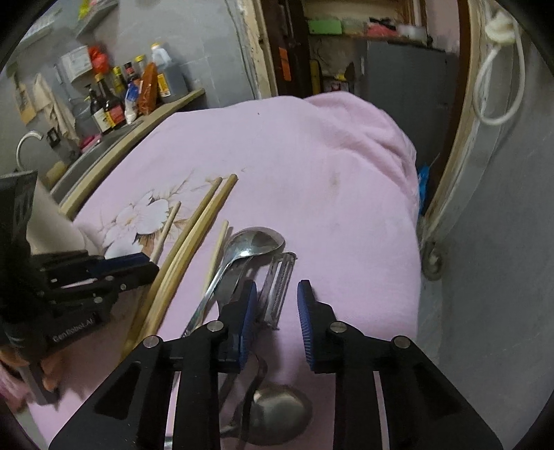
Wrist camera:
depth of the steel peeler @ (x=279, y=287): 13.3 cm
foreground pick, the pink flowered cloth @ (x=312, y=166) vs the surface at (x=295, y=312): the surface at (x=295, y=312)
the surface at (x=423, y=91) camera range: 63.1 cm
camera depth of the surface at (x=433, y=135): 77.3 cm
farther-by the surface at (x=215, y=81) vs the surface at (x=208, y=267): 43.3 cm
